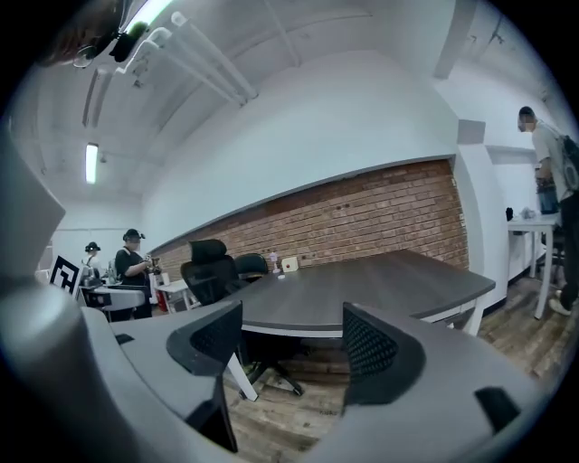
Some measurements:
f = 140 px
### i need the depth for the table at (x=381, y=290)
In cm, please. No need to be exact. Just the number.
45

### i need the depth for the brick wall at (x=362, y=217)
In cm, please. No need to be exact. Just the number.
103

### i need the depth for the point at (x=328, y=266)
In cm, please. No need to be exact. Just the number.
103

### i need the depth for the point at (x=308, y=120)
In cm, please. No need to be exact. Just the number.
104

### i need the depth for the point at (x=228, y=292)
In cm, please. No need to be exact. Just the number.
86

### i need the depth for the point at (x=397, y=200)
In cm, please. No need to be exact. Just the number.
93

